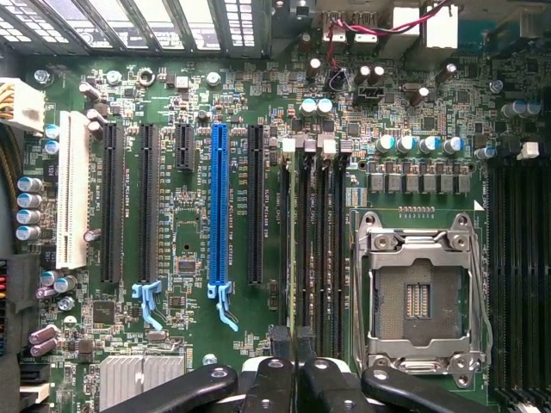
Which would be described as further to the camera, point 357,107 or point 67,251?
point 357,107

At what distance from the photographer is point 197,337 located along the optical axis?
0.649 ft

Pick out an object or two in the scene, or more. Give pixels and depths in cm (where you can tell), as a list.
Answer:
- CPU socket [418, 292]: 20.0 cm
- ram [292, 240]

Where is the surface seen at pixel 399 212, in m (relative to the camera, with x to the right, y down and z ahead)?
(0.075, 0.001, 0.203)

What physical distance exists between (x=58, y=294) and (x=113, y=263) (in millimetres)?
40

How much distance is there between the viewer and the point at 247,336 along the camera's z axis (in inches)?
7.82

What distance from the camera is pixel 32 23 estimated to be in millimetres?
170

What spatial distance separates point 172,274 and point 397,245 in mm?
133

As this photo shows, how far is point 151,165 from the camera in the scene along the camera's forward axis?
0.638 feet

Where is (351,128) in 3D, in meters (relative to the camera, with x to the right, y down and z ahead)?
(0.046, -0.049, 0.204)

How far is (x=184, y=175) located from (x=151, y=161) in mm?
20

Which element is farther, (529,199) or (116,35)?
(529,199)

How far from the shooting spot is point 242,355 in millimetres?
198

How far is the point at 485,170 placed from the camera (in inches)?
8.08

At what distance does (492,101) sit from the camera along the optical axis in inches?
8.15

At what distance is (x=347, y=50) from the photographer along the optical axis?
199mm

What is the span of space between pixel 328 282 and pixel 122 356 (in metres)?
0.127
